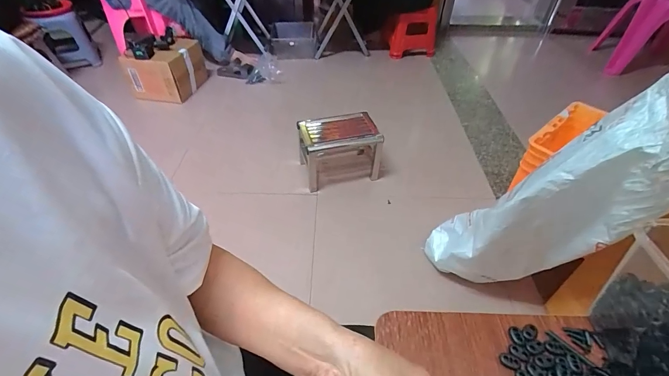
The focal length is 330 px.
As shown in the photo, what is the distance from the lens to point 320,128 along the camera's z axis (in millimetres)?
1306

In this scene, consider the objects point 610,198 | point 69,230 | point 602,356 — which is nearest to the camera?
point 69,230

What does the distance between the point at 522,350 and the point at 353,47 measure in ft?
7.196

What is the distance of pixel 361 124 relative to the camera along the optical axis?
131.0 cm

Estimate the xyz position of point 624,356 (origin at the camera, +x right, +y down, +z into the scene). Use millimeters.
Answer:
(324, 189, 375)

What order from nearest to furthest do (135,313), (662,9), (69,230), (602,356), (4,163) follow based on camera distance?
(4,163)
(69,230)
(135,313)
(602,356)
(662,9)

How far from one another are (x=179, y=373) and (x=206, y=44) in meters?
2.255

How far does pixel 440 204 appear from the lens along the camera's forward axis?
1.292 metres

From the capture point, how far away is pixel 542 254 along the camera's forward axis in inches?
30.13

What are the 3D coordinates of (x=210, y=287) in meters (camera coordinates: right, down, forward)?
(-0.126, 0.101, 0.336)

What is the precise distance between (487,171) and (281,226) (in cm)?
91.3

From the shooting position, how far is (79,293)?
19.0 centimetres

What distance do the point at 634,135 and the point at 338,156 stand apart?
1.027 metres

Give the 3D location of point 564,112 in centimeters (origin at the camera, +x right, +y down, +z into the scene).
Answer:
(82.7, -27.1, 120.0)

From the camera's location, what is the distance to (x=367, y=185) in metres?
1.327

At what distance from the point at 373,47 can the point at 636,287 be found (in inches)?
101.71

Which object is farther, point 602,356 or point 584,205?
point 584,205

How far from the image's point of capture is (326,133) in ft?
4.298

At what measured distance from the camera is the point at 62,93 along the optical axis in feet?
0.623

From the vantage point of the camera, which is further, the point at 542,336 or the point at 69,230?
the point at 542,336

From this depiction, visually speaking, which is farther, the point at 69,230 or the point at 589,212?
the point at 589,212

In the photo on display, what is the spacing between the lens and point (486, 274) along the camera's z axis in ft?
3.052

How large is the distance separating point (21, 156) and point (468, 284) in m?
1.075
